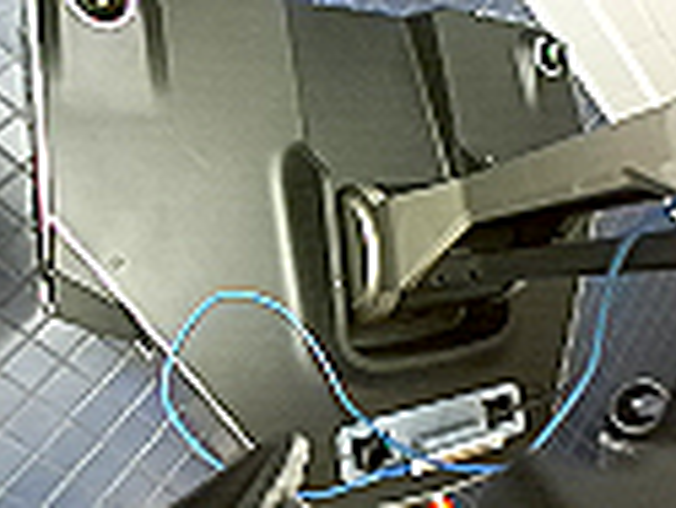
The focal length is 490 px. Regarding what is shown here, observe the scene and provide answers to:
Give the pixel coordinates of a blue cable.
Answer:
[175, 359]

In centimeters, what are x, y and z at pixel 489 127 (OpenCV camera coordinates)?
(18.3, -15.3, 58.0)

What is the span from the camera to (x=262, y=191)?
453mm

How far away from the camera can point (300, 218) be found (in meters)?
0.446

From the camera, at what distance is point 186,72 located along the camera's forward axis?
1.486 feet

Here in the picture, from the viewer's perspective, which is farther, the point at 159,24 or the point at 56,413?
the point at 56,413

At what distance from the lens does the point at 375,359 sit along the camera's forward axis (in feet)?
1.442

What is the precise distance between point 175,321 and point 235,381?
69 millimetres

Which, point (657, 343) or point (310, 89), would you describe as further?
point (657, 343)

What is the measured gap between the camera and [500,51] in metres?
0.622

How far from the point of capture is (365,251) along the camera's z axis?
400mm

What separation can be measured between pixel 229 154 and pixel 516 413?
396 millimetres

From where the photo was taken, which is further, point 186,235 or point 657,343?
point 657,343

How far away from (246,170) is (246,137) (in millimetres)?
33

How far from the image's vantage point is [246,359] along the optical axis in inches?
16.29

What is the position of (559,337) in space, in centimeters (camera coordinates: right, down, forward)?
(26.1, 9.9, 55.6)

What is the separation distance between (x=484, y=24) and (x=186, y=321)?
51.8cm

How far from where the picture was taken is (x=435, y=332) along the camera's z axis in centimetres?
53.4
